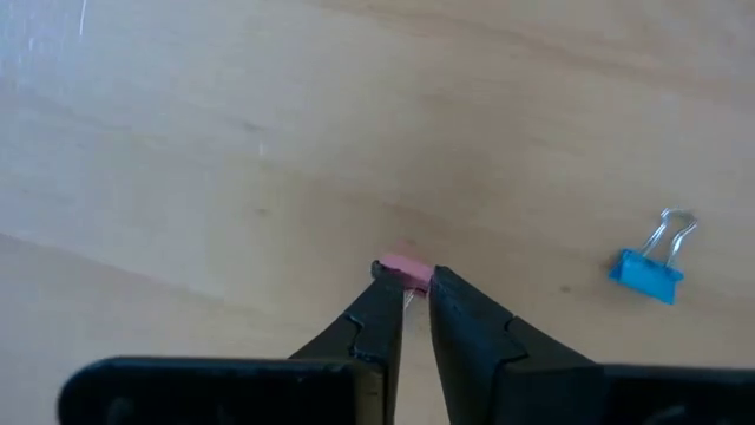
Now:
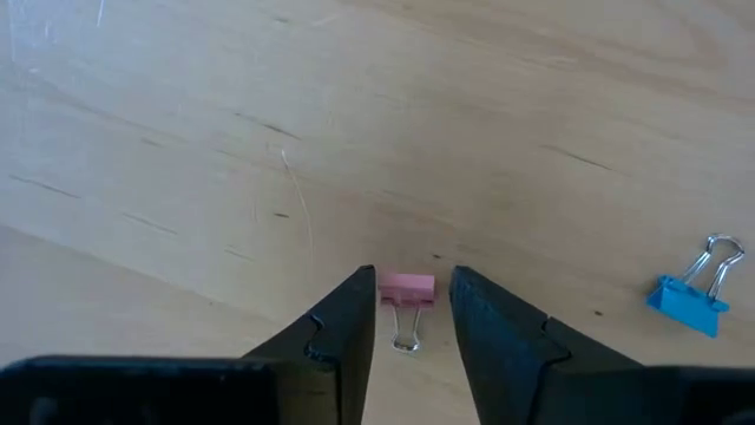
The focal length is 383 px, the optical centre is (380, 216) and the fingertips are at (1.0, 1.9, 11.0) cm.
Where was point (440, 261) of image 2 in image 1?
[425, 248]
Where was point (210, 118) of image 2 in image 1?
[203, 126]
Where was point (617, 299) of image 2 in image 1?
[584, 273]
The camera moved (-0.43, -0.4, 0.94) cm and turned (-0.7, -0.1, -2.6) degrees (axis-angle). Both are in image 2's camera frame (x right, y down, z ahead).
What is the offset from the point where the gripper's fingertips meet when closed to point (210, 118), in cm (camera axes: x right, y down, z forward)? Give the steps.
Same point in image 1: (203, 126)
Lens distortion: small
Without the rotation = (203, 126) rotated by (0.7, 0.1, 2.6) degrees = (208, 113)
Shift in y = 113 - 118 = -5 px, too small to triangulate
Depth by eye ≈ 10.6 cm
Right of the camera = (x - centre x) * depth / focal length = (210 - 380) * 10.6 / 383 = -4.7 cm
Down from the camera = (y - centre y) * depth / focal length = (118 - 216) * 10.6 / 383 = -2.7 cm
From the fingertips = (right, down, depth) - fingertips = (-4.7, -2.7, 10.6) - (1.0, 1.9, 11.0) = (-5.7, -4.6, -0.4) cm
Is that point where the fingertips would close? no
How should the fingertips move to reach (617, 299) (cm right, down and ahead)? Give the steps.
Same point in image 1: (584, 273)
Lens distortion: small
Without the rotation = (584, 273) rotated by (0.7, 0.1, 2.6) degrees = (582, 277)
Shift in x = 582 - 617 = -35 px
Pixels from centre = 582 - 380 = 202 px
Depth = (focal length * move right - pixels from centre * move ahead) / shift = (383 * (-0.43) - 202 * 0.94) / (-35) = (-164.69 - 189.88) / (-35) = -354.57 / (-35) = 10.1 cm
Right of the camera = (x - centre x) * depth / focal length = (617 - 380) * 10.1 / 383 = 6.2 cm
Down from the camera = (y - centre y) * depth / focal length = (299 - 216) * 10.1 / 383 = 2.2 cm
From the fingertips = (right, down, depth) - fingertips = (6.2, 2.2, 10.1) - (1.0, 1.9, 11.0) = (5.2, 0.3, -0.9) cm
Is that point where the fingertips would close? no
